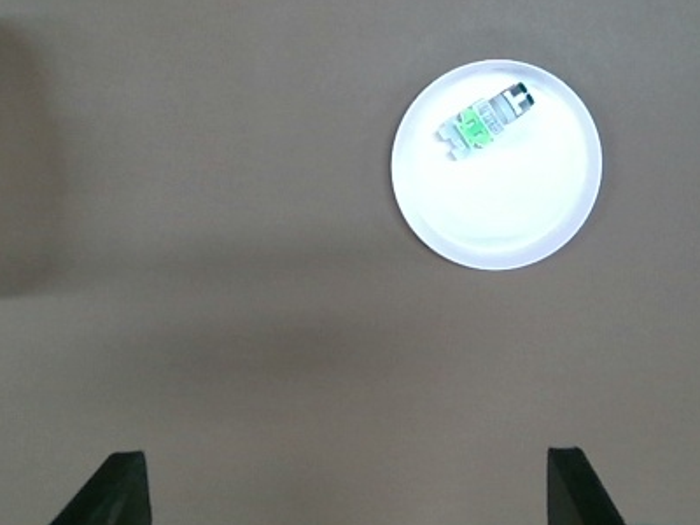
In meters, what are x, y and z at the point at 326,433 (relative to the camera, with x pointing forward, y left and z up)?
(0.658, 0.021, -0.161)

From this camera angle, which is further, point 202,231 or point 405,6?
point 202,231

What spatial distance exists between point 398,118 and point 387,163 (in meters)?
0.04

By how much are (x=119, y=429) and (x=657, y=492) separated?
518 millimetres

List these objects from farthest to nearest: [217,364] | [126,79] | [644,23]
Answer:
[217,364]
[126,79]
[644,23]

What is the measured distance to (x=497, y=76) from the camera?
1.883 feet

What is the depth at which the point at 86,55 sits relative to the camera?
0.61 m

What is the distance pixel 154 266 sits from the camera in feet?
2.11

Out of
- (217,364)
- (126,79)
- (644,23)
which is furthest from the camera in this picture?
(217,364)

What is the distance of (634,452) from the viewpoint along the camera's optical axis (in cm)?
63.5

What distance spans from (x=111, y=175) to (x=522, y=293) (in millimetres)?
392

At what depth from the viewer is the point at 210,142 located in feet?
2.02

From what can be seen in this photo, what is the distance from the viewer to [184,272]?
64.1cm

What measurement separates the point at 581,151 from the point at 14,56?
0.52 meters

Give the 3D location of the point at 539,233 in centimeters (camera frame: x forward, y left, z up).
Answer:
(59.9, -17.1, 2.6)

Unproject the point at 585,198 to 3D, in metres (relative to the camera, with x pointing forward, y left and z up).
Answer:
(0.586, -0.209, 0.056)

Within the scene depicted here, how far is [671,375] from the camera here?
2.030 feet

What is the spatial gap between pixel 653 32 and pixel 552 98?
0.11m

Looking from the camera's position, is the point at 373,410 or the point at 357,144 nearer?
the point at 357,144

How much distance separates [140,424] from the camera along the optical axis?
67.3 centimetres

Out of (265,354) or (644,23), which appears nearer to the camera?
(644,23)

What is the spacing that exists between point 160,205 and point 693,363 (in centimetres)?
51.5

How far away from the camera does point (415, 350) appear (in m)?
0.64
